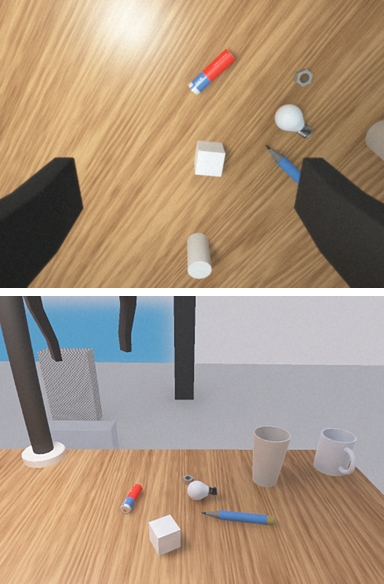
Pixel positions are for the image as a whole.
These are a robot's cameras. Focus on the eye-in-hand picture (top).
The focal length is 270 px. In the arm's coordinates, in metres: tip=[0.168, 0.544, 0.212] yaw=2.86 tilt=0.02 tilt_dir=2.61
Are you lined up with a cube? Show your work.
Cube: pixel (209, 158)
Where the gripper would land: (184, 74)
Error right in the picture ≈ 0.032 m
Error up in the picture ≈ -0.105 m
Picture right, in the arm's axes = (cos(yaw), sin(yaw)) = (cos(2.86), sin(2.86)) = (-0.961, 0.278)
Picture up, in the arm's axes = (-sin(yaw), cos(yaw)) = (-0.278, -0.961)
Move = error right × picture right + error up × picture up = 0.032 × (-0.961, 0.278) + (-0.105) × (-0.278, -0.961) = (-0.002, 0.110) m
Goal = tip + move = (0.168, 0.544) + (-0.002, 0.110) = (0.166, 0.654) m
Length of the move = √((-0.002)² + 0.110²) = 0.110 m
Lined up (within 0.02 m)? 0.110 ≥ 0.02, so no
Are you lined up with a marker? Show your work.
Marker: pixel (285, 164)
Where the gripper would land: (184, 74)
Error right in the picture ≈ 0.145 m
Error up in the picture ≈ -0.128 m
Picture right, in the arm's axes = (cos(yaw), sin(yaw)) = (cos(2.86), sin(2.86)) = (-0.961, 0.278)
Picture up, in the arm's axes = (-sin(yaw), cos(yaw)) = (-0.278, -0.961)
Move = error right × picture right + error up × picture up = 0.145 × (-0.961, 0.278) + (-0.128) × (-0.278, -0.961) = (-0.104, 0.163) m
Goal = tip + move = (0.168, 0.544) + (-0.104, 0.163) = (0.064, 0.707) m
Length of the move = √((-0.104)² + 0.163²) = 0.193 m
Lined up (within 0.02 m)? 0.193 ≥ 0.02, so no
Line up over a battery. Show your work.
Battery: pixel (212, 72)
Where the gripper would land: (184, 74)
Error right in the picture ≈ 0.034 m
Error up in the picture ≈ 0.006 m
Picture right, in the arm's axes = (cos(yaw), sin(yaw)) = (cos(2.86), sin(2.86)) = (-0.961, 0.278)
Picture up, in the arm's axes = (-sin(yaw), cos(yaw)) = (-0.278, -0.961)
Move = error right × picture right + error up × picture up = 0.034 × (-0.961, 0.278) + 0.006 × (-0.278, -0.961) = (-0.034, 0.004) m
Goal = tip + move = (0.168, 0.544) + (-0.034, 0.004) = (0.134, 0.548) m
Length of the move = √((-0.034)² + 0.004²) = 0.034 m
Lined up before moving (within 0.02 m)? 0.034 ≥ 0.02, so no
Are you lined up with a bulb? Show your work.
Bulb: pixel (292, 121)
Where the gripper would land: (184, 74)
Error right in the picture ≈ 0.137 m
Error up in the picture ≈ -0.053 m
Picture right, in the arm's axes = (cos(yaw), sin(yaw)) = (cos(2.86), sin(2.86)) = (-0.961, 0.278)
Picture up, in the arm's axes = (-sin(yaw), cos(yaw)) = (-0.278, -0.961)
Move = error right × picture right + error up × picture up = 0.137 × (-0.961, 0.278) + (-0.053) × (-0.278, -0.961) = (-0.117, 0.089) m
Goal = tip + move = (0.168, 0.544) + (-0.117, 0.089) = (0.051, 0.633) m
Length of the move = √((-0.117)² + 0.089²) = 0.147 m
Lined up (within 0.02 m)? 0.147 ≥ 0.02, so no
